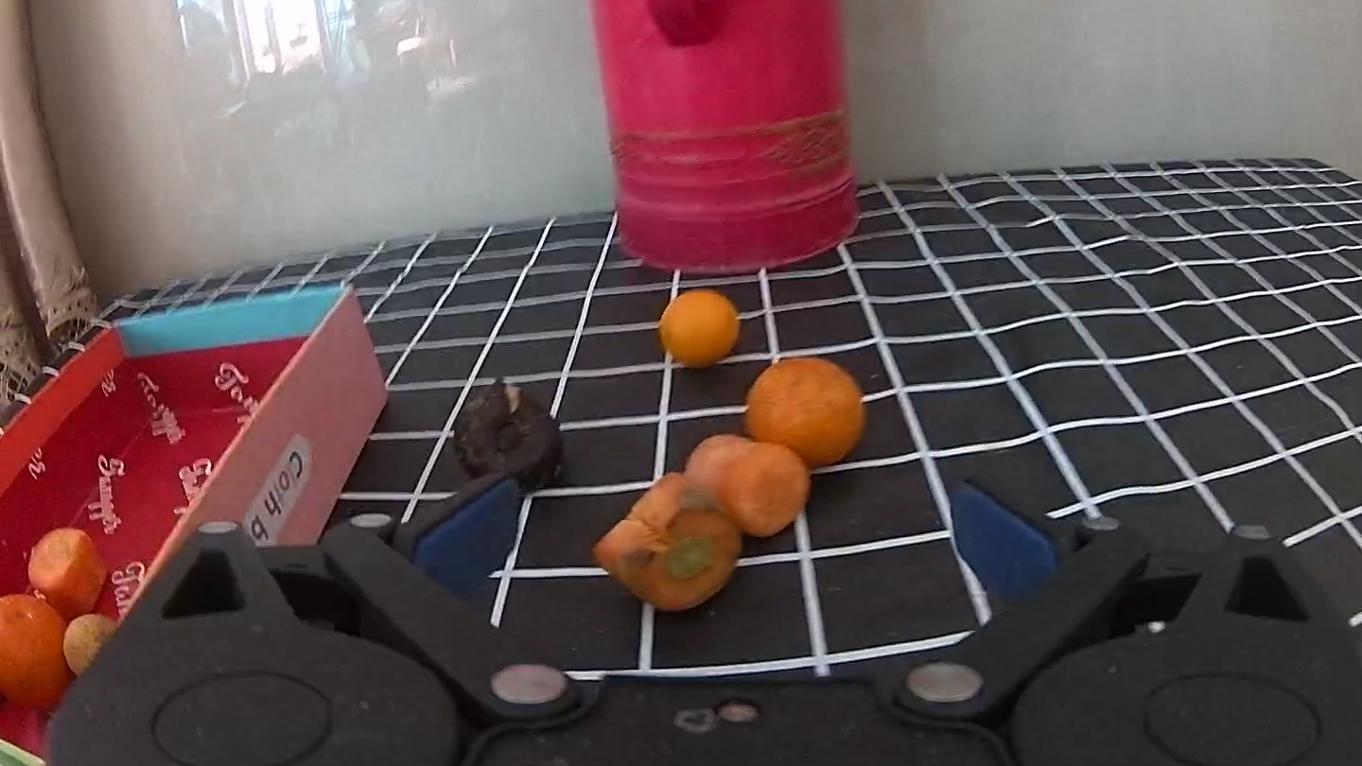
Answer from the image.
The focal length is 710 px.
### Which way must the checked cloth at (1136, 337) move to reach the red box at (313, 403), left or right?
left

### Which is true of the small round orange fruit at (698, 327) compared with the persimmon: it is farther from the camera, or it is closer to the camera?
farther

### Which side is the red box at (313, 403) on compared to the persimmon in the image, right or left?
left

